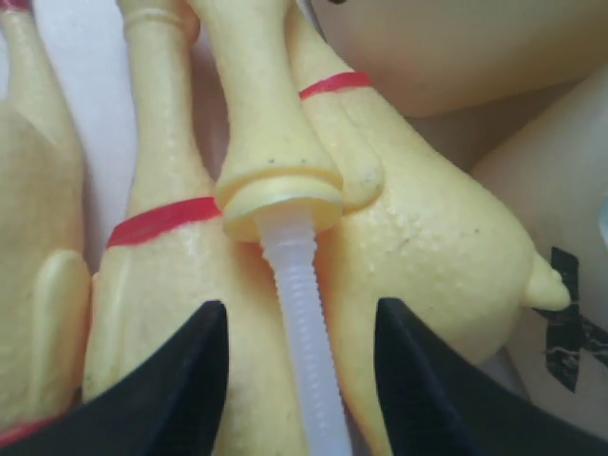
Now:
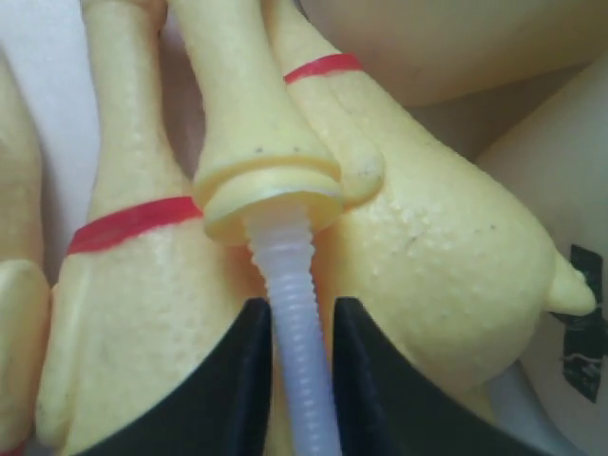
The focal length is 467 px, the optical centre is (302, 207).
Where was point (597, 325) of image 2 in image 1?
[574, 320]
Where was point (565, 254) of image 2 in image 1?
[545, 255]
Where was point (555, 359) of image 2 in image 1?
[539, 351]
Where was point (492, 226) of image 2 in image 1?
[477, 230]
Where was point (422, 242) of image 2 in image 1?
[414, 243]
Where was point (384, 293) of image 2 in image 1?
[380, 285]
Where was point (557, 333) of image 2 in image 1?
[540, 328]
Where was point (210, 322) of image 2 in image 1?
[230, 306]
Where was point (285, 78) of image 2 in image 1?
[300, 94]
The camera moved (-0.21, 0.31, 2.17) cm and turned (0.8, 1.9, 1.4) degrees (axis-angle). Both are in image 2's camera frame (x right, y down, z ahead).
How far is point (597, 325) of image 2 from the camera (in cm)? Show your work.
In image 1: (574, 320)
Lens distortion: small
Without the rotation = (574, 320) rotated by (-0.8, -1.9, -1.4) degrees = (557, 318)
Parallax in x = 557 - 597 = -40 px
Pixels from centre = 557 - 302 = 255 px
Depth = (focal length * move right - pixels from centre * move ahead) / parallax = (467 * (-0.21) - 255 * 2.17) / (-40) = (-98.07 - 553.35) / (-40) = -651.42 / (-40) = 16.3 cm
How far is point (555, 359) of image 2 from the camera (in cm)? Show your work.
In image 1: (539, 351)
Lens distortion: small
Without the rotation = (539, 351) rotated by (-0.8, -1.9, -1.4) degrees = (524, 350)
Parallax in x = 524 - 555 = -31 px
Pixels from centre = 524 - 302 = 222 px
Depth = (focal length * move right - pixels from centre * move ahead) / parallax = (467 * (-0.21) - 222 * 2.17) / (-31) = (-98.07 - 481.74) / (-31) = -579.81 / (-31) = 18.7 cm
